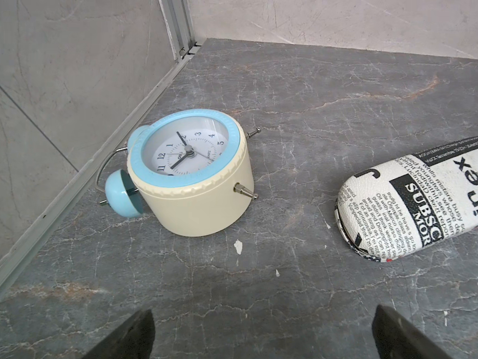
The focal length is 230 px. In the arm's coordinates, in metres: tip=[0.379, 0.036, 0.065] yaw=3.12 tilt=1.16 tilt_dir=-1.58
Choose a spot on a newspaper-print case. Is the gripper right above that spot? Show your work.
Newspaper-print case: pixel (440, 198)
Going straight down, the gripper lands at: (265, 345)
Offset right in the picture ≈ 0.115 m
Offset up in the picture ≈ 0.070 m
Picture right, in the arm's axes = (cos(yaw), sin(yaw)) = (cos(3.12), sin(3.12)) = (-1.000, 0.022)
Picture up, in the arm's axes = (-sin(yaw), cos(yaw)) = (-0.022, -1.000)
Move = offset right * picture right + offset up * picture up = 0.115 * (-1.000, 0.022) + 0.070 * (-0.022, -1.000) = (-0.117, -0.067) m
New position = tip + move = (0.379, 0.036) + (-0.117, -0.067) = (0.262, -0.031) m
Distance to move = sqrt((-0.117)^2 + (-0.067)^2) = 0.135 m
Lined up (within 0.02 m)? 0.135 >= 0.02, so no
